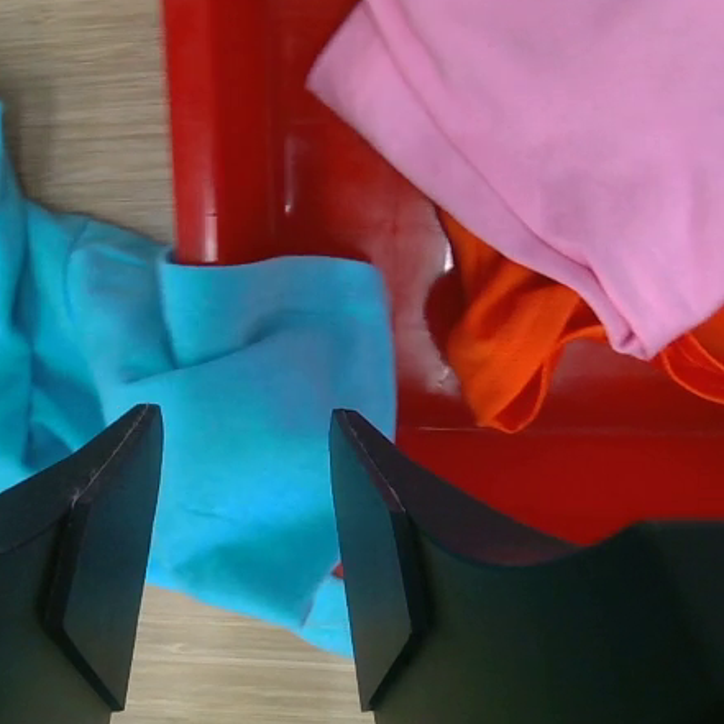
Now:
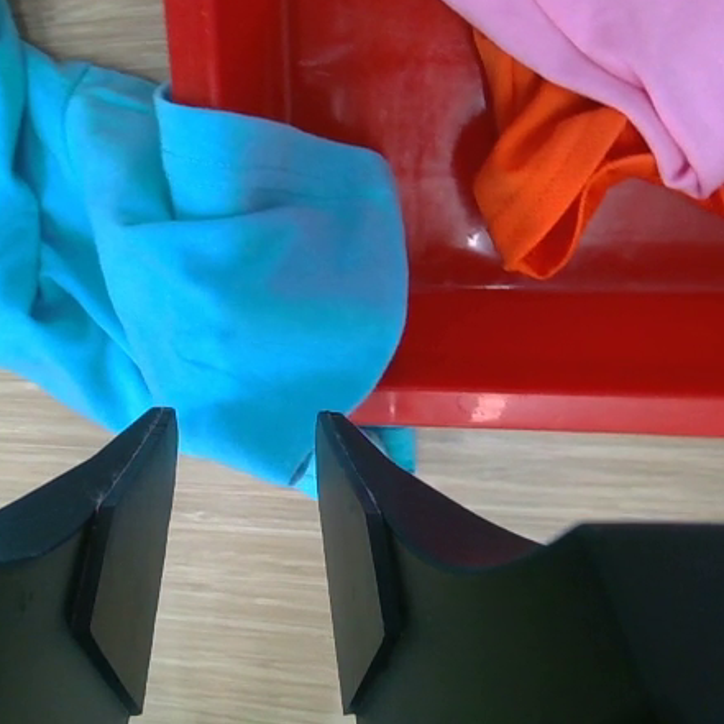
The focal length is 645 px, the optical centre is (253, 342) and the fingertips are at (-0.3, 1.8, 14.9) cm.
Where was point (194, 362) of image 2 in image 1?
[195, 511]
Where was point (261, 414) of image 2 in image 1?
[262, 556]
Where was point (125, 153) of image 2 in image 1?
[126, 309]
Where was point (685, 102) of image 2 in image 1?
[627, 282]
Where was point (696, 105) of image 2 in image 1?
[637, 285]
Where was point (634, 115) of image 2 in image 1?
[583, 291]
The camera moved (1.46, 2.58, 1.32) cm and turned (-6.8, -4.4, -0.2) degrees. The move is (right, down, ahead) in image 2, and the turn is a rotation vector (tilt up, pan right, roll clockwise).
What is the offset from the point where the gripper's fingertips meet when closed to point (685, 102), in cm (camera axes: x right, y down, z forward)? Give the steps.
In image 1: (627, 282)
Lens distortion: small
Without the rotation = (627, 282) rotated by (6.8, 4.4, 0.2) degrees = (705, 200)
Shift in y = 200 - 102 = 98 px
Pixels from centre = 200 - 342 = -142 px
Depth = (focal length * move down - pixels from centre * move ahead) / shift = (645 * 2.58 - (-142) * 1.32) / 98 = (1664.1 - (-187.44)) / 98 = 1851.54 / 98 = 18.9 cm
Right of the camera ≈ 12.8 cm
Down from the camera ≈ -7.1 cm
Offset = (right, down, depth) - fingertips = (12.8, -7.1, 18.9) - (-0.3, 1.8, 14.9) = (13.1, -8.9, 4.0) cm
Would the fingertips close on that exact spot? no
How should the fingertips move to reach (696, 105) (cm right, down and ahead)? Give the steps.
In image 1: (637, 285)
Lens distortion: small
Without the rotation = (637, 285) rotated by (6.8, 4.4, 0.2) degrees = (716, 203)
Shift in y = 203 - 105 = 98 px
Pixels from centre = 203 - 342 = -139 px
Depth = (focal length * move down - pixels from centre * move ahead) / shift = (645 * 2.58 - (-139) * 1.32) / 98 = (1664.1 - (-183.48)) / 98 = 1847.58 / 98 = 18.9 cm
Right of the camera ≈ 13.2 cm
Down from the camera ≈ -7.0 cm
Offset = (right, down, depth) - fingertips = (13.2, -7.0, 18.9) - (-0.3, 1.8, 14.9) = (13.5, -8.8, 4.0) cm
Would the fingertips close on that exact spot? no
